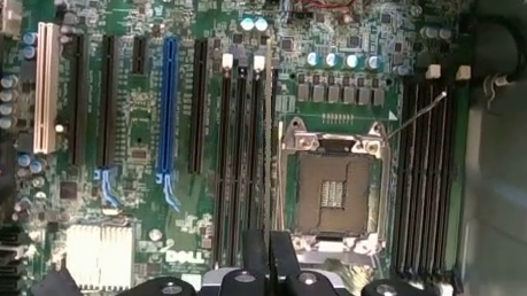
Teleop here, how wide is the square CPU socket so I can set the jaws in millimetres? Number only.
=> 48
